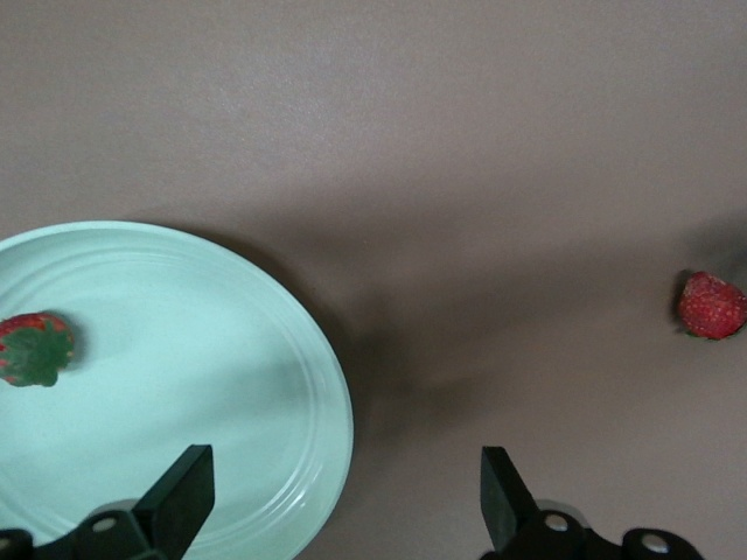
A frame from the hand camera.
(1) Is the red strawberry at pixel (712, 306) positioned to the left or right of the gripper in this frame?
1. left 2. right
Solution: 2
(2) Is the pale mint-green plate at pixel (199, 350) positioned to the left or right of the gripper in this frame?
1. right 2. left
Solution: 2
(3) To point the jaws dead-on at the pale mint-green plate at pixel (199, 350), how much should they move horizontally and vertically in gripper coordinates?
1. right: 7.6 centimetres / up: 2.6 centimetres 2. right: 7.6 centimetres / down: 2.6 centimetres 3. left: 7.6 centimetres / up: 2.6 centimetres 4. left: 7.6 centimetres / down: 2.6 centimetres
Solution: 3
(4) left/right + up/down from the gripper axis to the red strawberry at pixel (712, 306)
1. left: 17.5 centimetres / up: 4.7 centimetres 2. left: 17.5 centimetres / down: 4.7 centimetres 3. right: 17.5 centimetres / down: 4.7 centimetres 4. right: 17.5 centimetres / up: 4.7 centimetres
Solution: 4
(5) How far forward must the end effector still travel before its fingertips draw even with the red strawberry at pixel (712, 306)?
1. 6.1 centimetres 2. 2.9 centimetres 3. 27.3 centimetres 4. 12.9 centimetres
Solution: 1
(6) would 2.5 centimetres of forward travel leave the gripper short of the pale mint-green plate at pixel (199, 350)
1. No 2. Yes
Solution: 2
